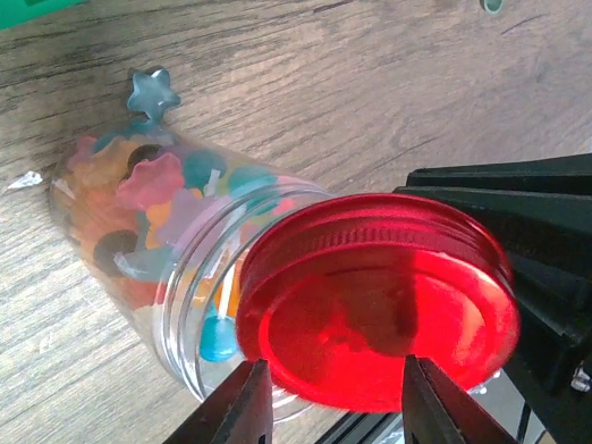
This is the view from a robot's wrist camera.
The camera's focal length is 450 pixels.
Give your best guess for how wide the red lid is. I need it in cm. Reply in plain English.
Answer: Roughly 5.5 cm.
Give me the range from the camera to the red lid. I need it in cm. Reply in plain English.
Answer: Close to 8.7 cm.
